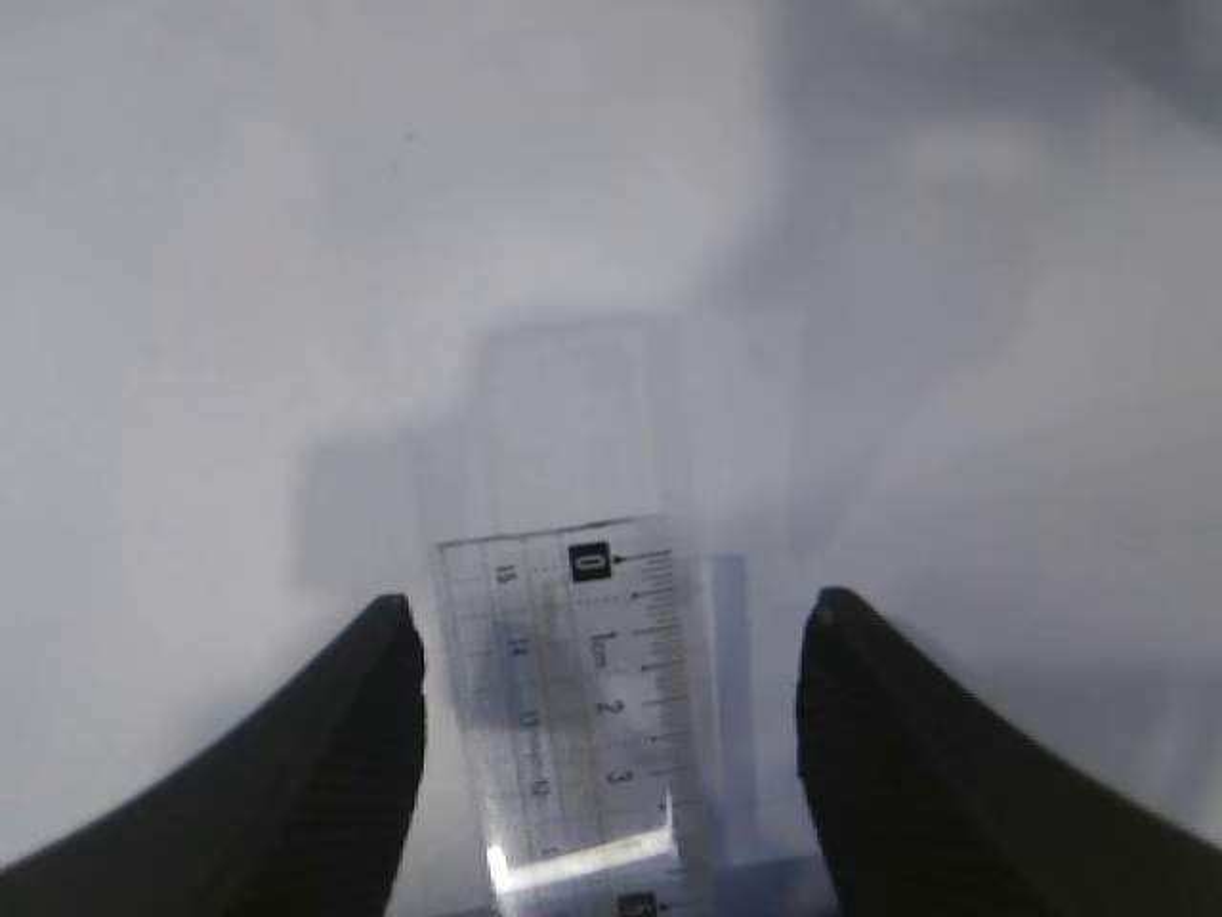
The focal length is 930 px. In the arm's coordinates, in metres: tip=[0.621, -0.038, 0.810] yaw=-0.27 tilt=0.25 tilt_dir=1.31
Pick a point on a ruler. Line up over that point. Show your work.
Ruler: at (573, 707)
Where the gripper would land: (605, 617)
Offset right in the picture ≈ -0.005 m
Offset up in the picture ≈ -0.013 m
Picture right, in the arm's axes = (cos(yaw), sin(yaw)) = (cos(-0.27), sin(-0.27)) = (0.964, -0.267)
Picture up, in the arm's axes = (-sin(yaw), cos(yaw)) = (0.267, 0.964)
Move = offset right · picture right + offset up · picture up = -0.005 · (0.964, -0.267) + (-0.013) · (0.267, 0.964) = (-0.008, -0.011) m
Target = tip + move = (0.621, -0.038) + (-0.008, -0.011) = (0.613, -0.049) m
Length of the move = √((-0.008)² + (-0.011)²) = 0.014 m
Lined up before moving (within 0.02 m)? 0.014 < 0.02, so yes
